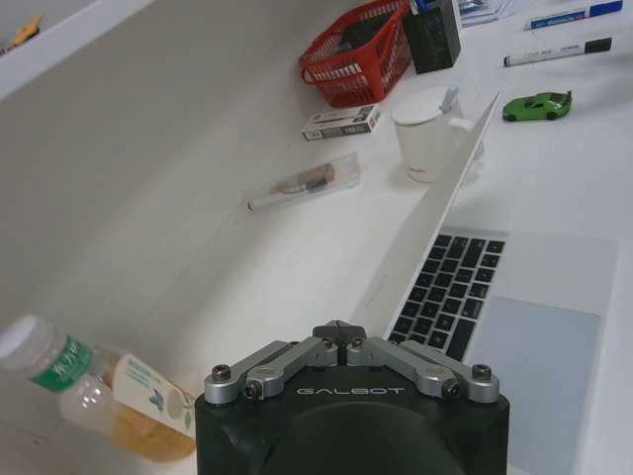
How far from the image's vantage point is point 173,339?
0.532m

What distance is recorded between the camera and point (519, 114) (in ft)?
1.725

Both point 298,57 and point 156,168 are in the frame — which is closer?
point 156,168

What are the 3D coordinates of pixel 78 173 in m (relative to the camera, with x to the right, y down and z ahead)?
(-0.306, -0.088, 0.499)

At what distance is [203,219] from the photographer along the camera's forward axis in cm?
65.3

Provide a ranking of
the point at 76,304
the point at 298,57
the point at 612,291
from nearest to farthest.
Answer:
the point at 612,291 < the point at 76,304 < the point at 298,57

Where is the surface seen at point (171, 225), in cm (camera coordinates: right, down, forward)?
(-22.7, -2.6, 60.8)

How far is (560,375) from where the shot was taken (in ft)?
0.978

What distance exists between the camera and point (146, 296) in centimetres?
58.6

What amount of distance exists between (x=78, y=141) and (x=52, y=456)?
39.4cm

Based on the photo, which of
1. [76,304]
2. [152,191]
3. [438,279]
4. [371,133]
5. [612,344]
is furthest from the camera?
[371,133]

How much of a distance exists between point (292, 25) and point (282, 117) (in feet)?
0.612

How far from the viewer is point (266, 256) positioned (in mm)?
572

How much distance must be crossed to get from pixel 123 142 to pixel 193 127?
0.392 feet

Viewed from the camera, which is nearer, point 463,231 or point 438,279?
point 438,279

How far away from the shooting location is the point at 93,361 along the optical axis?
0.327 metres

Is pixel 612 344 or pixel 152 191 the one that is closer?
pixel 612 344

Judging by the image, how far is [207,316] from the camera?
0.537 m

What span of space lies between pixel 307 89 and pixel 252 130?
18.1cm

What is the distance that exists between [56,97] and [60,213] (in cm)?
14.1

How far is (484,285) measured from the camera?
379 mm

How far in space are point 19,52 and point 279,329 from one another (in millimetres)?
345

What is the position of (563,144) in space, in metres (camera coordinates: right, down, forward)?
(0.300, -0.117, 0.469)
